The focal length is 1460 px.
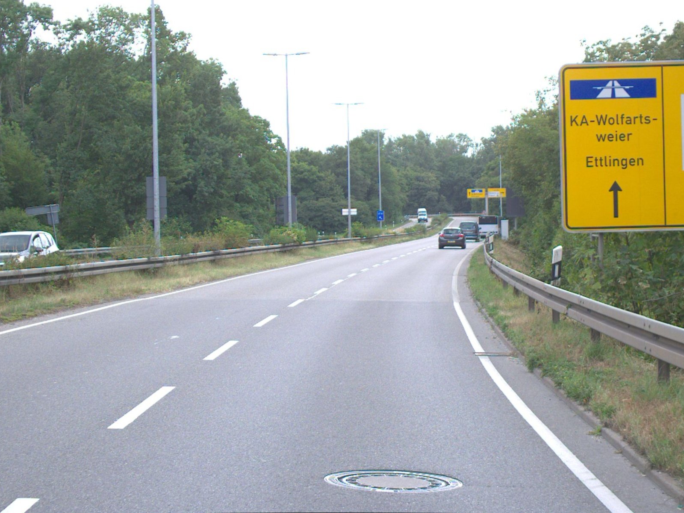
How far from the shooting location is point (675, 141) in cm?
1973

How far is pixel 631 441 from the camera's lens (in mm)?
10671

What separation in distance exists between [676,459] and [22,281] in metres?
21.4

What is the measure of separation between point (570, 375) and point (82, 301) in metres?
15.5

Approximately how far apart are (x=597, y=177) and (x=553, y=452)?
9.61 m

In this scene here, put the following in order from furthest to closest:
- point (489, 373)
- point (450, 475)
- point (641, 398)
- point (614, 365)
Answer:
point (489, 373)
point (614, 365)
point (641, 398)
point (450, 475)

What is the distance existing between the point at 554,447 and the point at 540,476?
1329mm

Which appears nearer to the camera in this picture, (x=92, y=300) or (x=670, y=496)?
(x=670, y=496)

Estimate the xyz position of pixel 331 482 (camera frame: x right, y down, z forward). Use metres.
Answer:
(-0.07, 1.41, 9.21)

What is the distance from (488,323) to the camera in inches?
995

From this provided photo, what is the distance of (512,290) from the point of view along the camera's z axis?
1270 inches

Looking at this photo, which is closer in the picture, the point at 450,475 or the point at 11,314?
the point at 450,475

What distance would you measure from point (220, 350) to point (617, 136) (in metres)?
6.05

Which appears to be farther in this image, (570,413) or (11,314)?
(11,314)

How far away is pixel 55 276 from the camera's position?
3119cm

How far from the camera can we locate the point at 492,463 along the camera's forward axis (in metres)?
10.1

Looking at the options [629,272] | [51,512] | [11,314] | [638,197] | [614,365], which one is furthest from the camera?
[629,272]

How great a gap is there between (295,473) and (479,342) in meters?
11.7

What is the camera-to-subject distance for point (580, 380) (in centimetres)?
1386

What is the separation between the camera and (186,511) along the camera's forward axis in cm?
811

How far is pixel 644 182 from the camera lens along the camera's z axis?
19775 mm

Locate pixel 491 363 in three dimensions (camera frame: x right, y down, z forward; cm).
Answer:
(183, 129, 1790)

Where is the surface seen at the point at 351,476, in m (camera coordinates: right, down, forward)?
(0.06, 1.41, 9.44)
